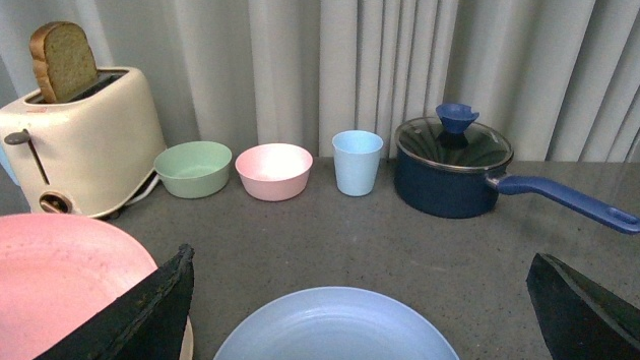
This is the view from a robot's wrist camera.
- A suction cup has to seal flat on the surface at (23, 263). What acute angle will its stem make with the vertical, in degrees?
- 62°
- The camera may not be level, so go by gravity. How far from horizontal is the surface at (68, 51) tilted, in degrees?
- 90°
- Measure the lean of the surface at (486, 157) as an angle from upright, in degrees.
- 89°
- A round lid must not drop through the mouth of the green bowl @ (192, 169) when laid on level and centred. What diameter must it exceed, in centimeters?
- 10.8 centimetres
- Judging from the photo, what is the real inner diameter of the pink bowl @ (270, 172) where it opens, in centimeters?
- 10.9 centimetres
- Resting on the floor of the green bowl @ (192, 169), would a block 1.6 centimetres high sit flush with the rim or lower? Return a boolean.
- true
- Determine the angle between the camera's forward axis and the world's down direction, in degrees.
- 58°
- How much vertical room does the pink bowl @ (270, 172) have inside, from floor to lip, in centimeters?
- 3.8 centimetres
